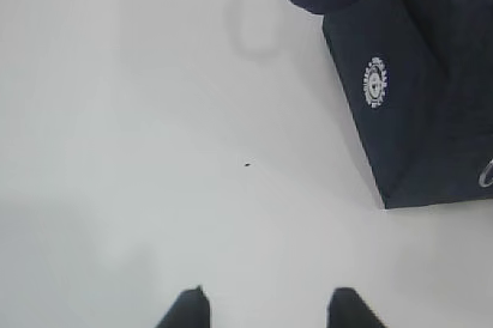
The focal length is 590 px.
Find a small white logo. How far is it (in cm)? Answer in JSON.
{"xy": [377, 78], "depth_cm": 39.4}
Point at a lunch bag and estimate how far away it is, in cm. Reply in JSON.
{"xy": [475, 20], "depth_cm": 29.0}
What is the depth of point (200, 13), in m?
0.554
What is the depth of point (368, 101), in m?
0.411
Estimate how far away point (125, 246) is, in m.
0.404
